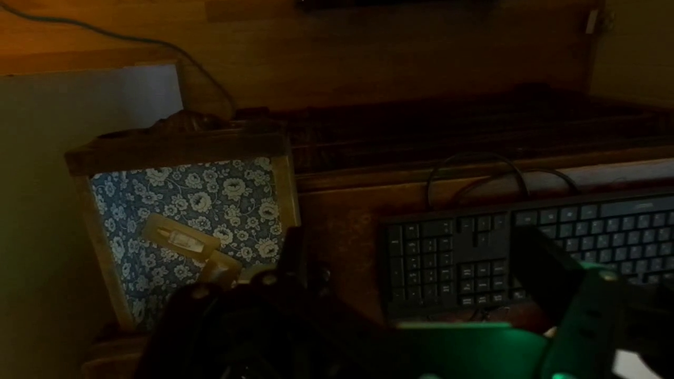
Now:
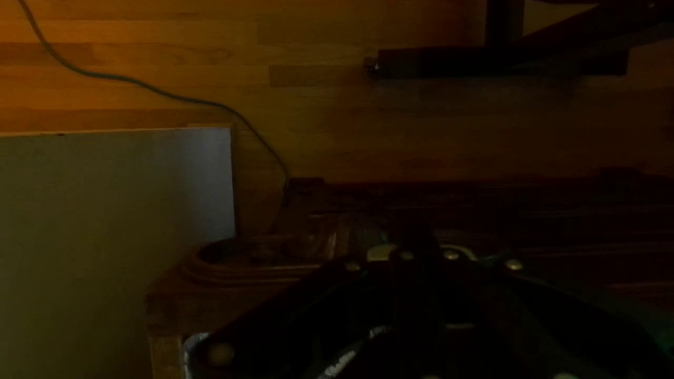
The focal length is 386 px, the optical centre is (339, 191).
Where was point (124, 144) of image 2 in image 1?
[67, 82]
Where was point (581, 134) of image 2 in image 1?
[496, 53]
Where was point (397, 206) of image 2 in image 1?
[315, 124]
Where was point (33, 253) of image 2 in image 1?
[8, 164]
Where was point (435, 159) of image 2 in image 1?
[367, 83]
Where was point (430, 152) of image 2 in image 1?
[362, 78]
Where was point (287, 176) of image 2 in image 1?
[234, 107]
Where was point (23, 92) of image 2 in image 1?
out of view
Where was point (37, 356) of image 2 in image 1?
[25, 235]
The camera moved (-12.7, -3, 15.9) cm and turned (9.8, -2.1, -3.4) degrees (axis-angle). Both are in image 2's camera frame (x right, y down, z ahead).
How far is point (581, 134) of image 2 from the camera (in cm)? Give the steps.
Same point in image 1: (496, 53)
Lens distortion: small
With the camera's turn undone = (496, 53) rotated by (-9.8, 2.1, 3.4) degrees = (511, 132)
Parallax in x = 511 - 581 = -70 px
Pixels from centre = 511 - 339 = 172 px
Depth = (focal length * move right - pixels from centre * move ahead) / parallax = (386 * (-12.7) - 172 * 15.9) / (-70) = (-4902.2 - 2734.8) / (-70) = -7637 / (-70) = 109.1 cm
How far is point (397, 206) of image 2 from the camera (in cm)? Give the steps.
Same point in image 1: (315, 124)
Lens distortion: small
With the camera's turn undone = (315, 124) rotated by (-9.8, 2.1, 3.4) degrees = (331, 190)
Parallax in x = 331 - 397 = -66 px
Pixels from centre = 331 - 339 = -8 px
Depth = (focal length * move right - pixels from centre * move ahead) / parallax = (386 * (-12.7) - (-8) * 15.9) / (-66) = (-4902.2 - (-127.2)) / (-66) = -4775 / (-66) = 72.3 cm
